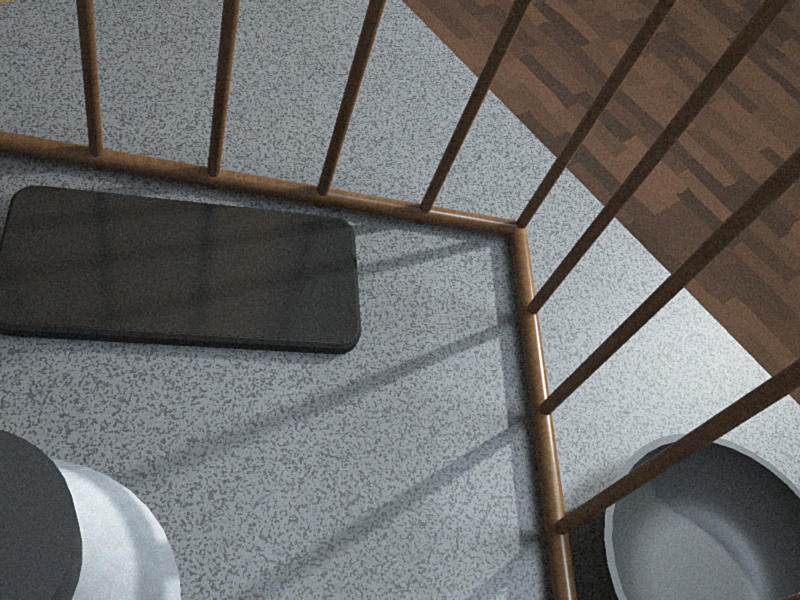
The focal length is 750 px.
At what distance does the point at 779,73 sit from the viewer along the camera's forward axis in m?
1.987

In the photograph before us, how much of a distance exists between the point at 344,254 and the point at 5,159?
0.148 meters

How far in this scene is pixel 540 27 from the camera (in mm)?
1797

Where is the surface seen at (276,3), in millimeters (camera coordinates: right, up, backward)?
(-69, 166, -420)

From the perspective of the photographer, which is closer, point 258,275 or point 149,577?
point 149,577

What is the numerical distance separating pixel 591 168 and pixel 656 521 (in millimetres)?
1349

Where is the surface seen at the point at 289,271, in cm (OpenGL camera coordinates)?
(-4.6, 1.2, -31.6)

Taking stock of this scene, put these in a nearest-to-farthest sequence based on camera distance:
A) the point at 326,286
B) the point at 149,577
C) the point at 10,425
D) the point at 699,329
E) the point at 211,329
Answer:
1. the point at 149,577
2. the point at 10,425
3. the point at 211,329
4. the point at 326,286
5. the point at 699,329

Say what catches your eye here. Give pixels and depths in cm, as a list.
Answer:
- phone [176, 273]: 30.0 cm

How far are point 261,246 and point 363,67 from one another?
0.285 feet

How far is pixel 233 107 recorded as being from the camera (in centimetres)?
36.9

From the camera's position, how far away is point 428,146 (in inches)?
15.42

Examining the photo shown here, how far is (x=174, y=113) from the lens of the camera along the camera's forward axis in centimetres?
35.6

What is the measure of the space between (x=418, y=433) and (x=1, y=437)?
214 millimetres

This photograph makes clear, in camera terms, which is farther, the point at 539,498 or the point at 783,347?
the point at 783,347

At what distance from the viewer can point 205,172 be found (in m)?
0.330

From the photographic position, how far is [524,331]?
0.334 meters

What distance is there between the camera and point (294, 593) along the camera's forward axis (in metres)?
0.256
